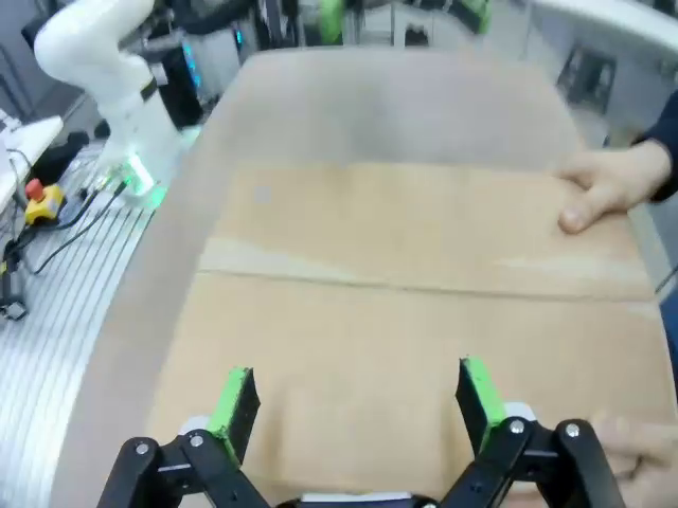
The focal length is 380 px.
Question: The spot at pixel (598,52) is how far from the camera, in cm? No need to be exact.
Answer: 163 cm.

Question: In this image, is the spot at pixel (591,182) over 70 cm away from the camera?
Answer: Nope.

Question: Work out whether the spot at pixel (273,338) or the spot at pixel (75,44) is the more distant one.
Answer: The spot at pixel (75,44).

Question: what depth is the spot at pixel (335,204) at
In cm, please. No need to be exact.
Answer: 29 cm.

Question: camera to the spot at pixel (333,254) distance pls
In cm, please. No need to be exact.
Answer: 26 cm.

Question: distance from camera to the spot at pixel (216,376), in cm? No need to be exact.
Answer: 21 cm.

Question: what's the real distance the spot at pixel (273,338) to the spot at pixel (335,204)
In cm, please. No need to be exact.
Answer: 12 cm.

